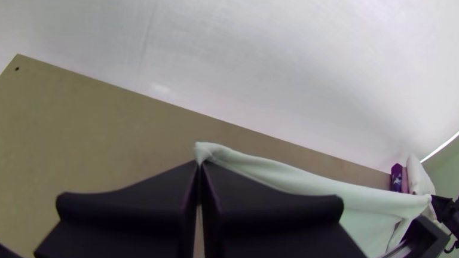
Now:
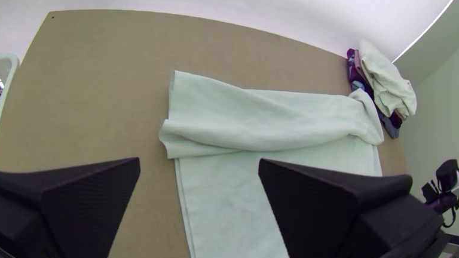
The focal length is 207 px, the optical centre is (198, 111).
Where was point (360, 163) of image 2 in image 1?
out of view
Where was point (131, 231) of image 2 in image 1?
out of view
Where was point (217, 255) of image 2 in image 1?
out of view
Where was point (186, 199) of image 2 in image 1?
out of view
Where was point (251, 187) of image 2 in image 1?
out of view
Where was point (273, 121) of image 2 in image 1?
out of view
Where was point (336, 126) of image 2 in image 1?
out of view
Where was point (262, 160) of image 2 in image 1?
on the gripper
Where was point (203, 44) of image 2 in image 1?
hidden
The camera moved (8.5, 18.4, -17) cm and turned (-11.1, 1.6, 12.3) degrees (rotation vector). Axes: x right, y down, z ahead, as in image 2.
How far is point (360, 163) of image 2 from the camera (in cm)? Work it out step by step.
Same point in image 1: out of view, so can't triangulate
Depth by eye ~ 38.3 cm
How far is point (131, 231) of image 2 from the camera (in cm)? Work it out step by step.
Same point in image 1: out of view, so can't triangulate
Depth by eye ~ 23.7 cm
